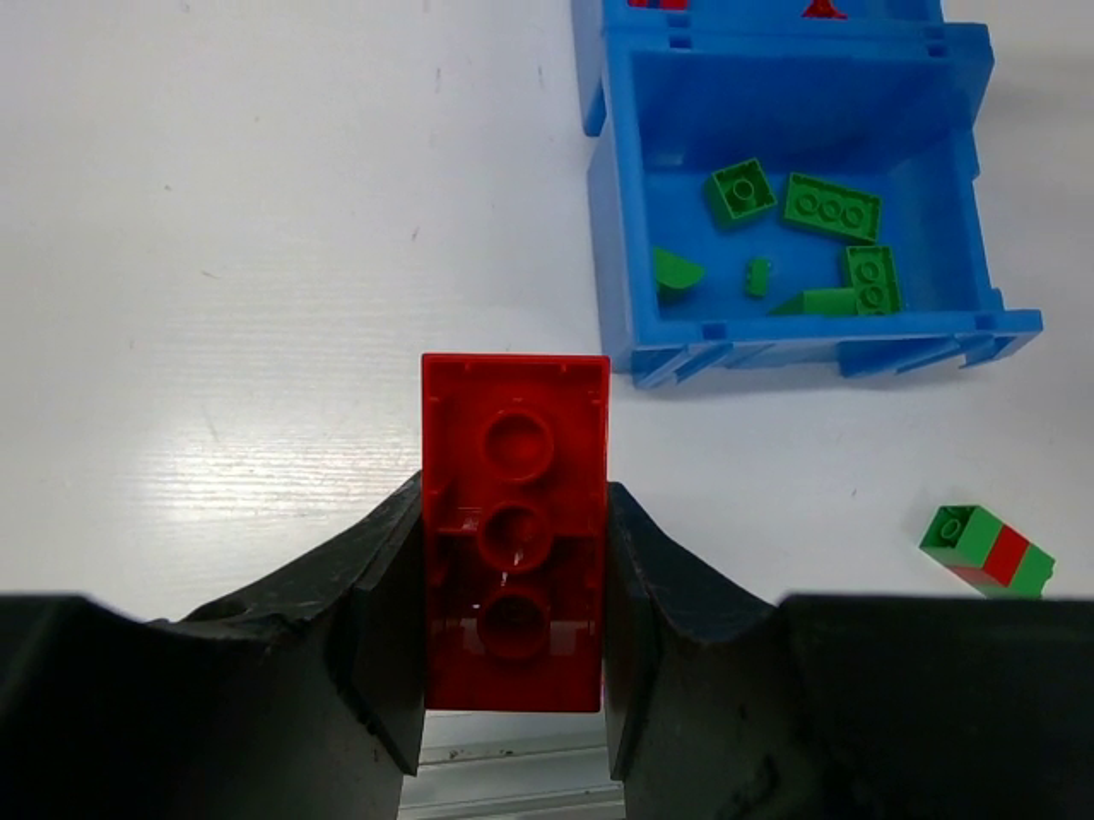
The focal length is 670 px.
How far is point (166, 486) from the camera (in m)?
0.354
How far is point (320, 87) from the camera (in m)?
0.400
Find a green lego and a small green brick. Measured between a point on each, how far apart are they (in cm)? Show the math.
Green lego: pixel (823, 205), depth ≈ 42.0 cm
Small green brick: pixel (963, 533), depth ≈ 38.1 cm
Gap in the image plane ≈ 21.0 cm
Depth gap = 42.0 - 38.1 = 3.9 cm
Distance = sqrt(gap in the image plane^2 + depth gap^2) = sqrt(21.0^2 + 3.9^2) = 21.4 cm
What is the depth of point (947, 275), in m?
0.398
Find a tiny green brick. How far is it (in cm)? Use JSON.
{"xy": [758, 281], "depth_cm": 40.8}
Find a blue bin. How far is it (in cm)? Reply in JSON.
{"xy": [864, 101], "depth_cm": 36.0}
